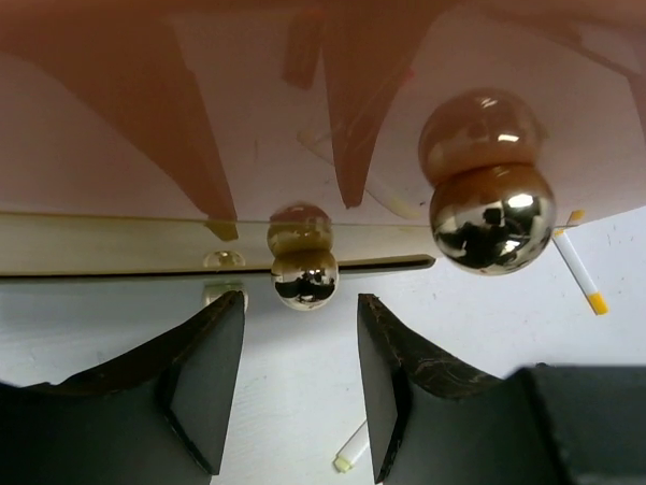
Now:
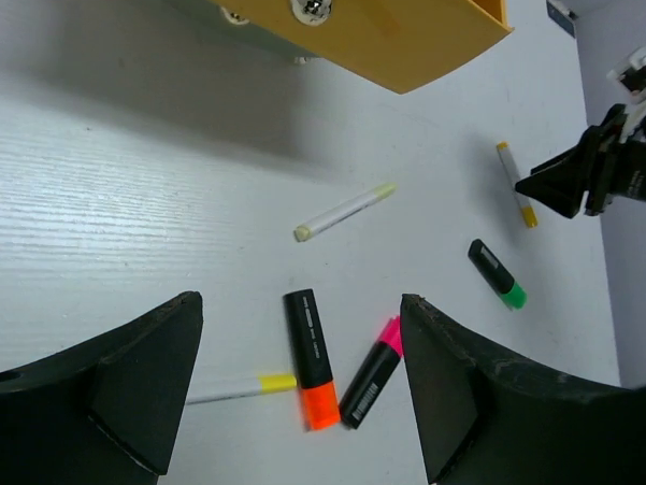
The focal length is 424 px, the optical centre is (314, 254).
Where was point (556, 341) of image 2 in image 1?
hidden
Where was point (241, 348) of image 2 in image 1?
out of view
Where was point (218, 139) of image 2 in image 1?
hidden
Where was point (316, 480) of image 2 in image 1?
out of view
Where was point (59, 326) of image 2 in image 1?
out of view
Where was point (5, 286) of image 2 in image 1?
out of view
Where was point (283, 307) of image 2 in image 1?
out of view
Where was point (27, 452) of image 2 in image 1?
on the gripper
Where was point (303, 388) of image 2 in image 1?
out of view
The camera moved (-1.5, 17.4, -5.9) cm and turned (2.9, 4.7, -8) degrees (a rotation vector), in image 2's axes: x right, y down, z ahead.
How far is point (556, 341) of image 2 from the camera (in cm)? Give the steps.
In image 1: hidden, so can't triangulate
Depth ≈ 58.0 cm
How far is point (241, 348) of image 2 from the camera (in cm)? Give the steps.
In image 1: out of view, so can't triangulate
Depth ≈ 30.1 cm
